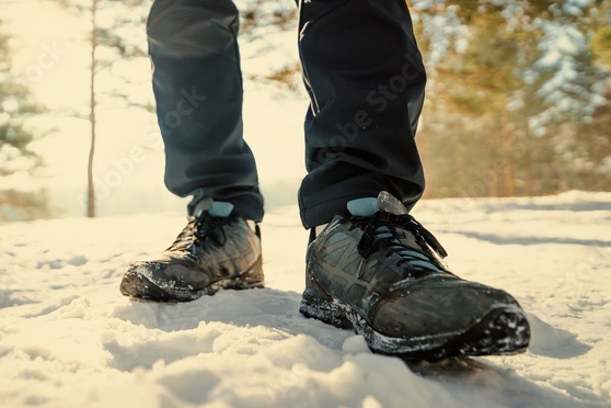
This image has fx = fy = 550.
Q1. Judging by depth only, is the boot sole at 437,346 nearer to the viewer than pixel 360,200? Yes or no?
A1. yes

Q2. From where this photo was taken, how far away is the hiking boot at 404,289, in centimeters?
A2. 56.3 cm

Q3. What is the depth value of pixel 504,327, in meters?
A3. 0.493 m

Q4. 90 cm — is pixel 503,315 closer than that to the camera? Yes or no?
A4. yes

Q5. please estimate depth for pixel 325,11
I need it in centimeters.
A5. 76.7 cm

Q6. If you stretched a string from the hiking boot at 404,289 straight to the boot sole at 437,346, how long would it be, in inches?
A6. 2.5 in

